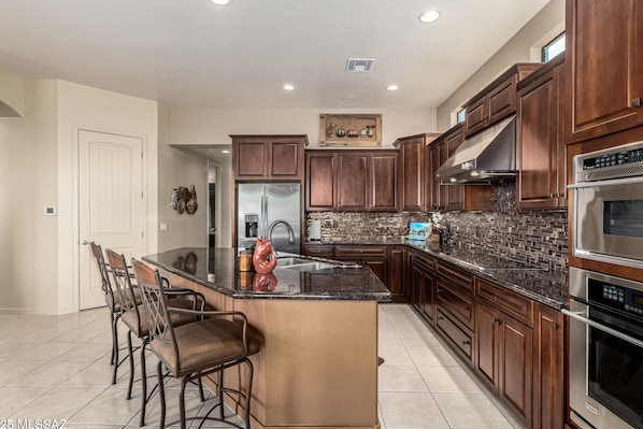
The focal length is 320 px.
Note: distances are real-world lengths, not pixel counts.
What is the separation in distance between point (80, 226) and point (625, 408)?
5.32 meters

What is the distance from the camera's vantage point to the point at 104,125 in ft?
14.5

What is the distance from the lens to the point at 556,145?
2.03 m

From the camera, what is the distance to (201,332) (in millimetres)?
1768

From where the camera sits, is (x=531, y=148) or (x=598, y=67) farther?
(x=531, y=148)

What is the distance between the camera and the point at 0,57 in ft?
11.4

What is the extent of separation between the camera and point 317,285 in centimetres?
191

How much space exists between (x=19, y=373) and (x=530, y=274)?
4.08 meters

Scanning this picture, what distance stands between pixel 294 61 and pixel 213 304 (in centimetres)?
269

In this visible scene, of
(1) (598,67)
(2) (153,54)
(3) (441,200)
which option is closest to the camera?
(1) (598,67)

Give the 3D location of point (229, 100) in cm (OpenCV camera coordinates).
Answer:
(-136, -169, 480)

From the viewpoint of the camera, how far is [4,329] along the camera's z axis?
11.9 feet

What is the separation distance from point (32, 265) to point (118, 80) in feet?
8.55

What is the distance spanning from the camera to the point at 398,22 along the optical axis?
2.83m

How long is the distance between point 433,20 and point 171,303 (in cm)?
310

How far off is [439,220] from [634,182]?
12.3ft

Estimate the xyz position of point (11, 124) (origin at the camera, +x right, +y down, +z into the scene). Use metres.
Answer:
(-3.94, -1.15, 4.08)

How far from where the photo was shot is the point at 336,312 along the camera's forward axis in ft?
6.02

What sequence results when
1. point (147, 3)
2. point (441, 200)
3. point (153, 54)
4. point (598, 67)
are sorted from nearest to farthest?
point (598, 67), point (147, 3), point (153, 54), point (441, 200)

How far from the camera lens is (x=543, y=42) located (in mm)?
2762

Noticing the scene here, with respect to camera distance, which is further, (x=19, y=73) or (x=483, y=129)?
(x=19, y=73)

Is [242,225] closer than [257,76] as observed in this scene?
No

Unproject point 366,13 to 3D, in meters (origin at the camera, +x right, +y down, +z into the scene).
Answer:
(0.37, -1.68, 2.72)
